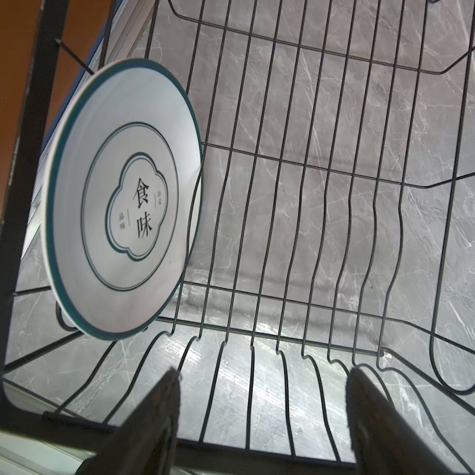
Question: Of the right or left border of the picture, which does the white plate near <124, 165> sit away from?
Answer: right

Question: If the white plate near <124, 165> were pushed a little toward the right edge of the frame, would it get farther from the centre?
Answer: no

